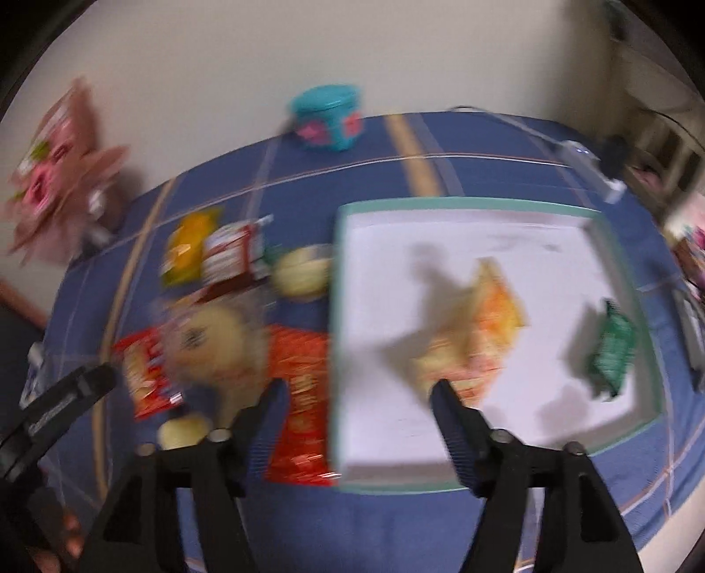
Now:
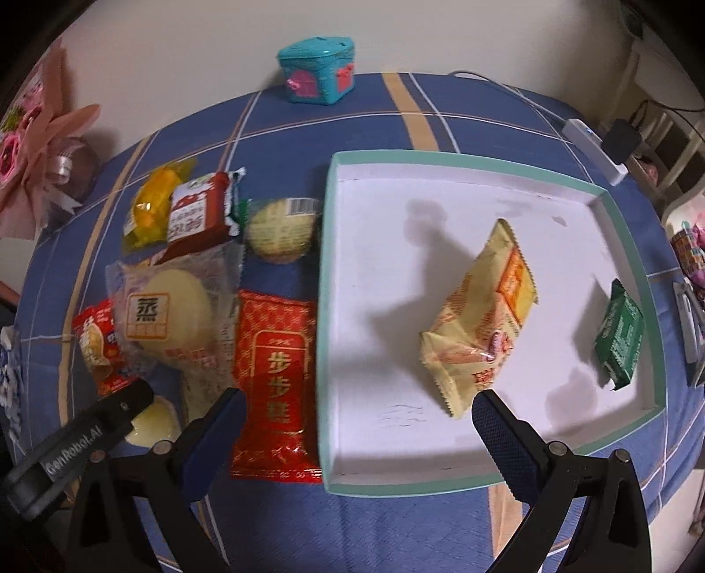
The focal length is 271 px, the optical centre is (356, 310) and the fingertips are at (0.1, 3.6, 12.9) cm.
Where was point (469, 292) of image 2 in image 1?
[459, 323]
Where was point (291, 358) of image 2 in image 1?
[314, 380]
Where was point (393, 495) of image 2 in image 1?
[398, 493]
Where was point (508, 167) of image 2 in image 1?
[500, 204]
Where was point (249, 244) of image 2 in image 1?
[276, 286]
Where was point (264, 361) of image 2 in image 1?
[291, 383]
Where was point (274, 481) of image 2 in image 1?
[298, 482]
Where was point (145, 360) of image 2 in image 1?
[185, 381]
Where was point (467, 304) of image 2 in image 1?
[456, 333]
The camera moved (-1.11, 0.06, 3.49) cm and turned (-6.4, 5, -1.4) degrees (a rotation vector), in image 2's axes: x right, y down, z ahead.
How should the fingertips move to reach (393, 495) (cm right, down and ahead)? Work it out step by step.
Match in image 1: (398, 493)
Lens distortion: noticeable, but triangulation still works here
With the camera's turn undone = (398, 493) rotated by (6.4, -5, 1.4) degrees = (368, 451)
Disparity in y = 451 - 495 = -44 px
Pixels from centre = 451 - 310 = 141 px
Depth = (focal length * move down - pixels from centre * move ahead) / disparity = (271 * 0.06 - 141 * 3.49) / (-44) = (16.26 - 492.09) / (-44) = -475.83 / (-44) = 10.8 cm
Right of the camera: about 1.8 cm
Down from the camera: about 8.9 cm
Offset = (right, down, depth) - fingertips = (1.8, 8.9, 10.8) - (0.1, 3.6, 12.9) = (1.7, 5.3, -2.1) cm
Would the fingertips close on that exact spot? no
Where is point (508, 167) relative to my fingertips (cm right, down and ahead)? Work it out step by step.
Match in image 1: (500, 204)
Lens distortion: too large to triangulate
Depth: about 19.0 cm
Right of the camera: about 13.6 cm
Down from the camera: about -12.8 cm
Offset = (right, down, depth) - fingertips = (13.6, -12.8, 19.0) - (0.1, 3.6, 12.9) = (13.5, -16.4, 6.1) cm
Would the fingertips close on that exact spot? no
